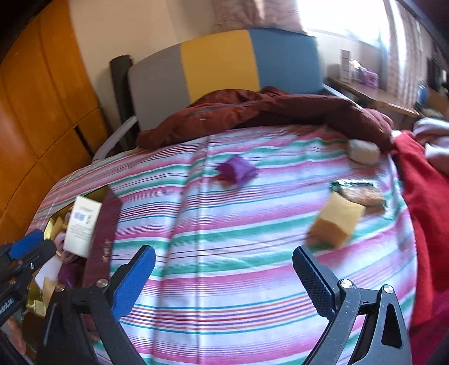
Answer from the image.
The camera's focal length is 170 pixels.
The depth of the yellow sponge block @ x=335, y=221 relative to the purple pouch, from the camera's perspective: closer.
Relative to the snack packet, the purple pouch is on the left in the image.
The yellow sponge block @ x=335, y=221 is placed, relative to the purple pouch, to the right in this shot.
